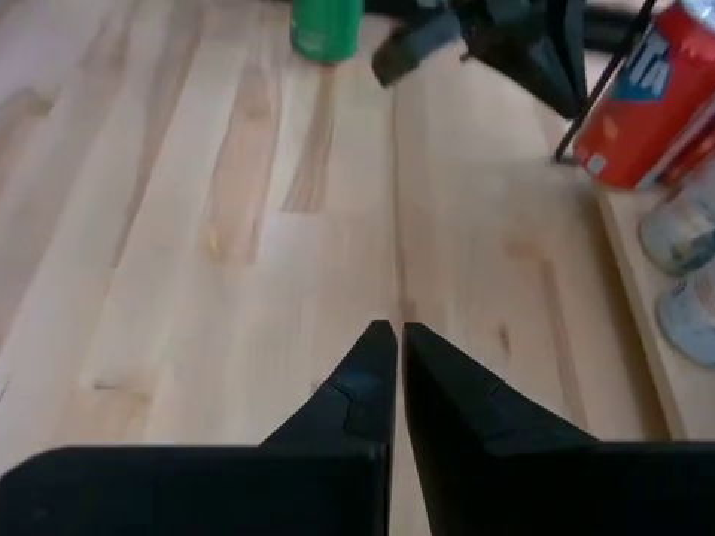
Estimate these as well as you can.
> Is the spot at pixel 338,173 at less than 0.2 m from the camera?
no
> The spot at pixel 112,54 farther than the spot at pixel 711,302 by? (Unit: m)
~0.169 m
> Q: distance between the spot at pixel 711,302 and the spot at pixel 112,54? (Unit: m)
~0.486 m
